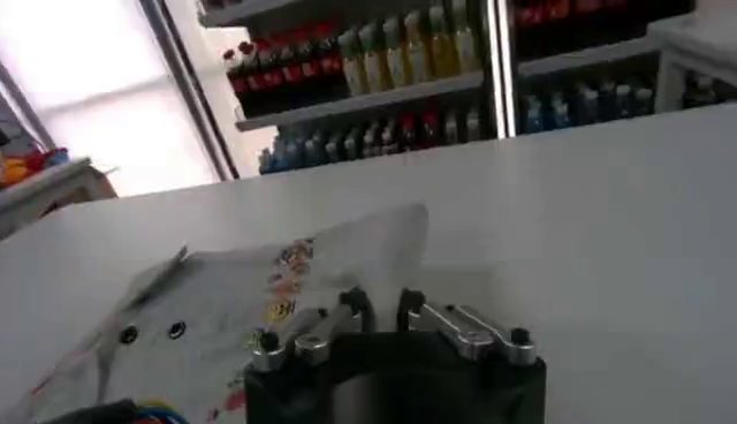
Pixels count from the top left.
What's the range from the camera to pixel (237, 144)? approximately 2.21 metres
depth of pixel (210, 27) approximately 1.29 metres
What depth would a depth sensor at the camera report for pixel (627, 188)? approximately 0.34 metres
